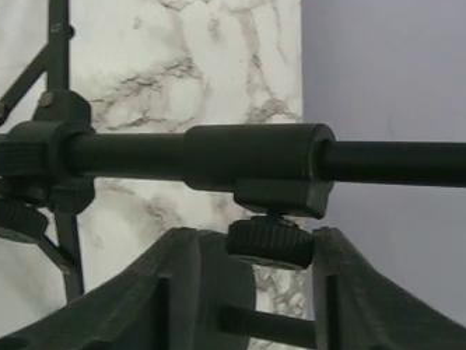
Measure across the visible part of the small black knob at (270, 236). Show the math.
True size ≈ 1.3 cm
Edge pixels: (267, 267), (273, 217)
Size in the image = √((273 - 267)² + (267 - 217)²) = 50 px
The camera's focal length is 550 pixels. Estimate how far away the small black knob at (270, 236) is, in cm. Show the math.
Distance = focal length · true size / size in the image = 550 · 1.3 / 50 = 14.3 cm
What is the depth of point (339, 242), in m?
0.12
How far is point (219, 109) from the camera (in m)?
0.38
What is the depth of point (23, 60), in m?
0.24
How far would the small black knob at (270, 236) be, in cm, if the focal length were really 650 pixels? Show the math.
Distance = focal length · true size / size in the image = 650 · 1.3 / 50 = 16.9 cm
